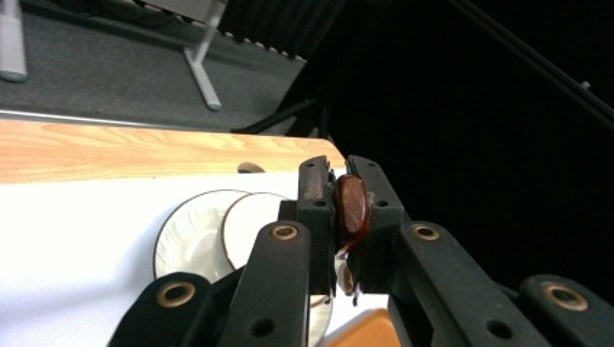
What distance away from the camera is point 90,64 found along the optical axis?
4.322 feet

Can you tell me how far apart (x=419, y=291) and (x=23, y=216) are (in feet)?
1.007

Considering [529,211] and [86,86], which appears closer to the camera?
[529,211]

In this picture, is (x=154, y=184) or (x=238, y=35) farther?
(x=238, y=35)

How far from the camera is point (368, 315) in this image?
0.359 m

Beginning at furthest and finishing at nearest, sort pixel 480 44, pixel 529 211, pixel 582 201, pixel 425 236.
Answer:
pixel 480 44
pixel 529 211
pixel 582 201
pixel 425 236

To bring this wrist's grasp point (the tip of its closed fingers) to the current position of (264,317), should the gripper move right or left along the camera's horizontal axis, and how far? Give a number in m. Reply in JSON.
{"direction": "left", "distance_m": 0.016}

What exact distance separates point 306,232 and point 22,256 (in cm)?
26.4

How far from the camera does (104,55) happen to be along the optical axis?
1.402m

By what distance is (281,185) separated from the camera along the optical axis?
45.1cm

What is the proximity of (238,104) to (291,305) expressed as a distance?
5.827ft

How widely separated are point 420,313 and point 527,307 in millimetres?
22

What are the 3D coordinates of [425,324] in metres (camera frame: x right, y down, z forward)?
(0.026, 0.034, 0.070)

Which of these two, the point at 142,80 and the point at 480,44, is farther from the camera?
the point at 142,80

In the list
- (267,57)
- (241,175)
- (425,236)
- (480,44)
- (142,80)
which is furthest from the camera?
(267,57)

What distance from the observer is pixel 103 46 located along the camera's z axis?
56.61 inches

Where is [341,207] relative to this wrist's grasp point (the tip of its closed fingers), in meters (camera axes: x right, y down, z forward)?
(0.000, 0.002, -0.026)

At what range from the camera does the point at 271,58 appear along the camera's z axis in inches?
96.58

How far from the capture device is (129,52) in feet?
4.961

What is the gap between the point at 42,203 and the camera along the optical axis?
0.853 feet

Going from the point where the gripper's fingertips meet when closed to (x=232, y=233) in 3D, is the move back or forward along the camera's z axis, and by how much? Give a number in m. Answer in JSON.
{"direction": "forward", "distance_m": 0.146}

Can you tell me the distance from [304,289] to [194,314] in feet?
0.062

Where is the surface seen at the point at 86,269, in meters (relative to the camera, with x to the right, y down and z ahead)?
(-0.174, 0.075, 0.245)

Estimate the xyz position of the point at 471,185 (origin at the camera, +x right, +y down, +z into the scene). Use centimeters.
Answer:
(58.4, 4.3, 111.4)

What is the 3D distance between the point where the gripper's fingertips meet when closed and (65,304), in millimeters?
230

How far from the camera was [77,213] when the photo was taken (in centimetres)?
26.9

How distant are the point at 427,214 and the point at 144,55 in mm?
1532
